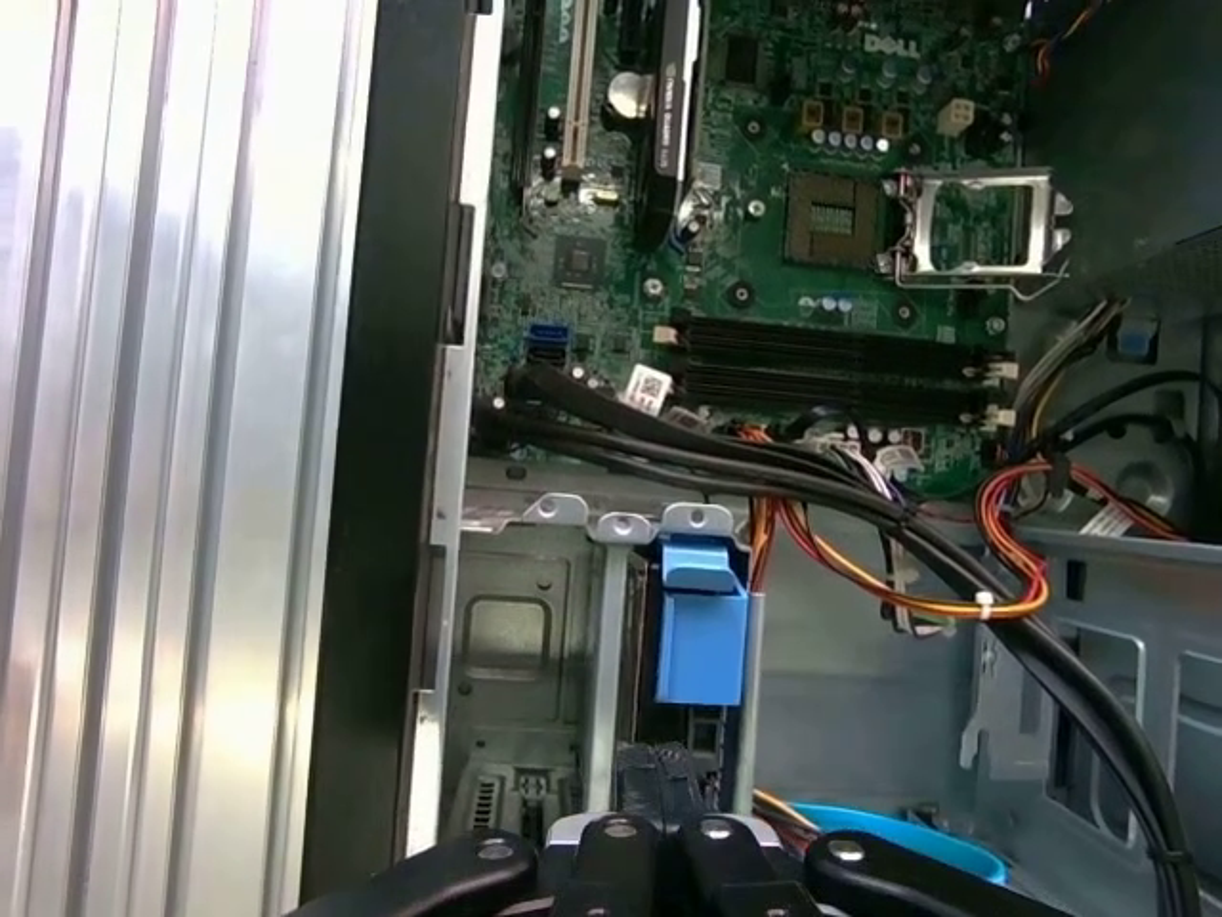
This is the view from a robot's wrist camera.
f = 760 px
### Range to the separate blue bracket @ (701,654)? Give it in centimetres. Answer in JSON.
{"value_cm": 18.3}

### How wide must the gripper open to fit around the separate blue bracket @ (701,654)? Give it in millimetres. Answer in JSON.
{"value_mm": 21}

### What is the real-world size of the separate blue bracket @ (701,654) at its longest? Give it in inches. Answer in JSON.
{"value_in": 1.6}

